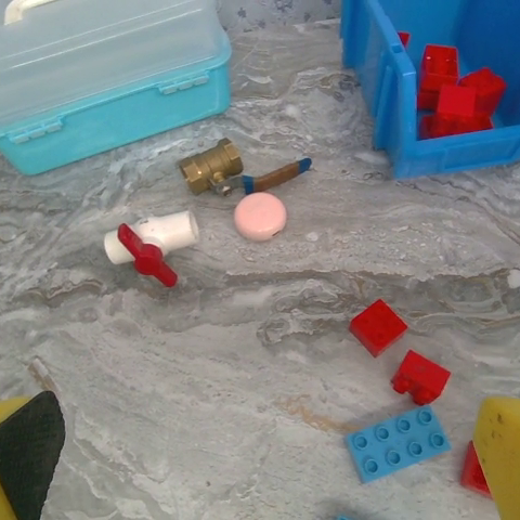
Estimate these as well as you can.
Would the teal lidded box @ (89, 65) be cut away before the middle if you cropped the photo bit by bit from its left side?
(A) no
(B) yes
B
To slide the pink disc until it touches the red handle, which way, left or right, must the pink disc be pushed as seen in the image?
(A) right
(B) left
B
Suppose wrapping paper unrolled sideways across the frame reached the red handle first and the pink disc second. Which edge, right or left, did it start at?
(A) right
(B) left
B
